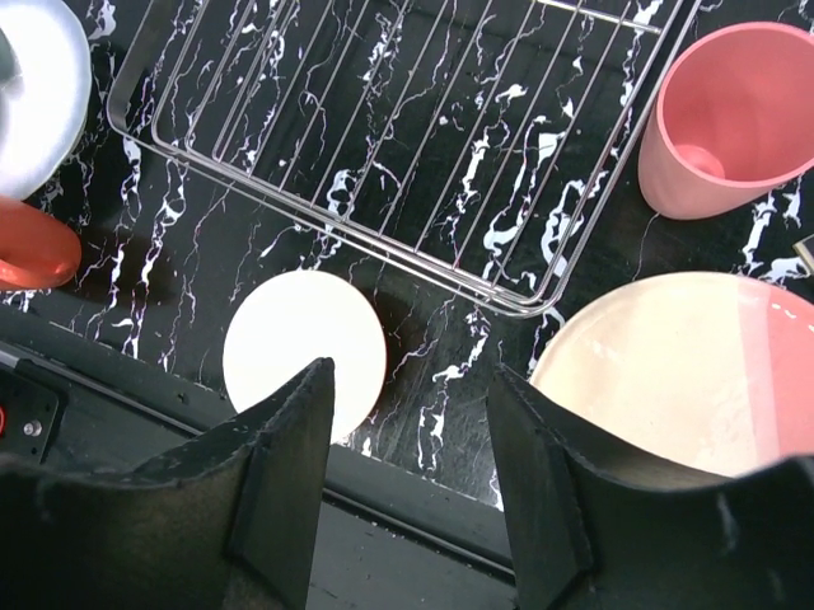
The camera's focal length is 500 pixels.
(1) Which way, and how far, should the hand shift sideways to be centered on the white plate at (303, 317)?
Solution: Left: 7.3 centimeters.
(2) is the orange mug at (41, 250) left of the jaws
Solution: Yes.
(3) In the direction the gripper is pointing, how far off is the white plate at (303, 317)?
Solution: ~13.8 centimeters.
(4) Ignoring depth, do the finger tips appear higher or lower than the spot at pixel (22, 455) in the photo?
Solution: Higher.
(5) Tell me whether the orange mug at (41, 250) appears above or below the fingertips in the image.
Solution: Above.
